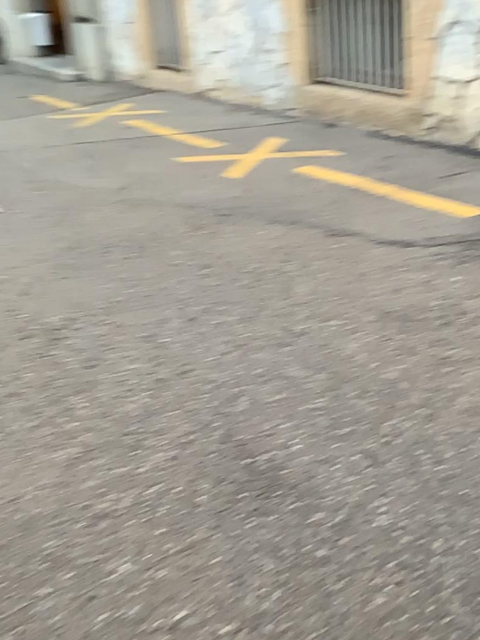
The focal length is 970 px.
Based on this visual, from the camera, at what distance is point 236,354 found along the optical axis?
348 centimetres

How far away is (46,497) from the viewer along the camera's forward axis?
2.69 metres

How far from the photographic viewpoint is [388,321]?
11.7ft

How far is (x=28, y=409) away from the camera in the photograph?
3261 millimetres

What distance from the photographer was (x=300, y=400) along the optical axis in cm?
306

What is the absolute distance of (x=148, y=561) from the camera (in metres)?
2.33

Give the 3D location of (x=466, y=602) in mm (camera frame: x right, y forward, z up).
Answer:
(482, 2021, -602)

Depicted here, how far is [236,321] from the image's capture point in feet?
12.4

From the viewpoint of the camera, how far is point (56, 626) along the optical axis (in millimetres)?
2134

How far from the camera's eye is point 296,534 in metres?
2.36
